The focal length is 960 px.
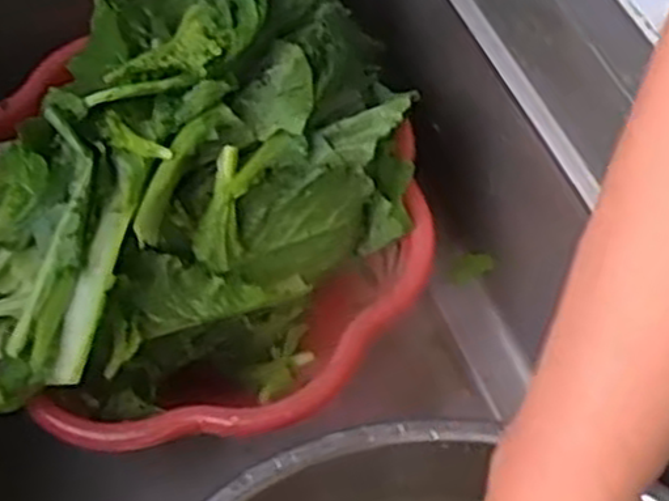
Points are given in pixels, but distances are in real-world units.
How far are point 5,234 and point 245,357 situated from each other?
15.0cm

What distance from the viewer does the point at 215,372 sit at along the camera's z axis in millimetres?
512

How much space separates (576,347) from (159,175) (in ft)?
0.658

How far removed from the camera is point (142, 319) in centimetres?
42.7

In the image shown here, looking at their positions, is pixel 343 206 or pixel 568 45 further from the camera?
pixel 343 206

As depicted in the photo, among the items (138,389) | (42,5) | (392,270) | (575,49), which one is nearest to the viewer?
(575,49)

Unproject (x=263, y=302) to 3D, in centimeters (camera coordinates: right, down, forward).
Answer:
(-3.4, 2.5, 45.6)

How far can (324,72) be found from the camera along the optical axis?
460 millimetres

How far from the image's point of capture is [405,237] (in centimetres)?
47.5

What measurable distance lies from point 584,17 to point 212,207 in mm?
179

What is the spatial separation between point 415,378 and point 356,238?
3.50 inches

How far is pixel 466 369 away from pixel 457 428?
135 millimetres

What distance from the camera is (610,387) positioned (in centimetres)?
28.4

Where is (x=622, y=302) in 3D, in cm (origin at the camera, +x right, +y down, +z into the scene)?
(8.2, 1.5, 28.0)

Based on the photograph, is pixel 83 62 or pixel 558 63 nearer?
pixel 558 63

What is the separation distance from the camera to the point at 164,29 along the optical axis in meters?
0.487

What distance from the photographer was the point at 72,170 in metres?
0.415

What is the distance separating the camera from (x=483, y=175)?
0.528 metres

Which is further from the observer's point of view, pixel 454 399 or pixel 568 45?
pixel 454 399

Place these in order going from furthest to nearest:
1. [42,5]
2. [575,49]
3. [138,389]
1. [42,5]
2. [138,389]
3. [575,49]

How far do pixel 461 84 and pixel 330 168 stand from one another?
0.104 m

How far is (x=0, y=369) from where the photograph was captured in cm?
40.2

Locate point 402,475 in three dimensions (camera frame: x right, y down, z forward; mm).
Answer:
(30, 99, 426)
